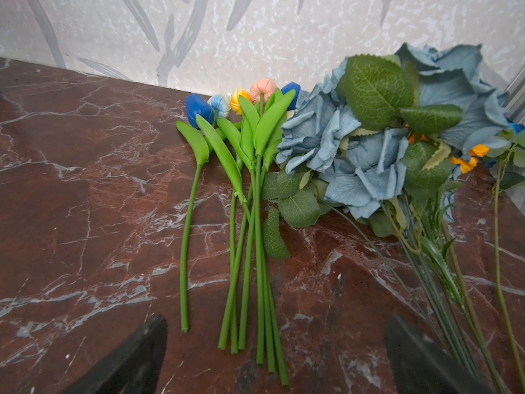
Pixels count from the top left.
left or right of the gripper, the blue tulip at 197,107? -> left
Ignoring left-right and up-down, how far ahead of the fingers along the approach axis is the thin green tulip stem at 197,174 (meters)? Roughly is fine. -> 0.16
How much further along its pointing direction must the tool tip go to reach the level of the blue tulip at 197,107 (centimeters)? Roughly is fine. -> 23
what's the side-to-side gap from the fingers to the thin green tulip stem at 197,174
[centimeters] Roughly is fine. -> 9 left
